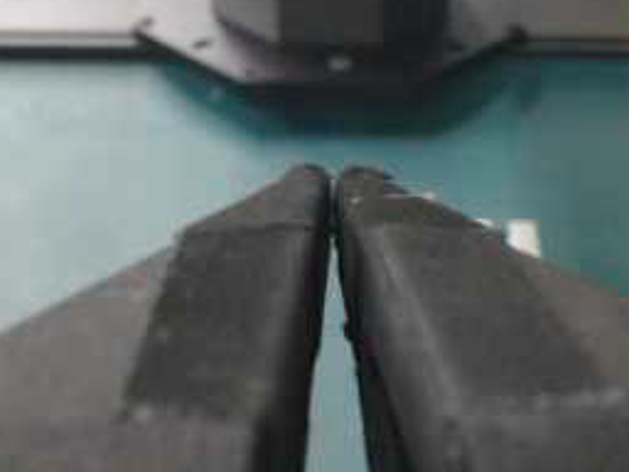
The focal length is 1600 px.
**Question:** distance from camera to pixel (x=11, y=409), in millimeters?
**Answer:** 95 mm.

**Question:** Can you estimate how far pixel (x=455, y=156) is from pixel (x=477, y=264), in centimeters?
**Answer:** 60.6 cm.

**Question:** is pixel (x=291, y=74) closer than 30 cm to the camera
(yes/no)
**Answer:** No.

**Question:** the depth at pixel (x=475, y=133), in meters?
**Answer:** 0.742 m.

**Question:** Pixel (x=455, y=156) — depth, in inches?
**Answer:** 28.5 in.

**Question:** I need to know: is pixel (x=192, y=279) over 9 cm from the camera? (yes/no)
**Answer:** Yes.

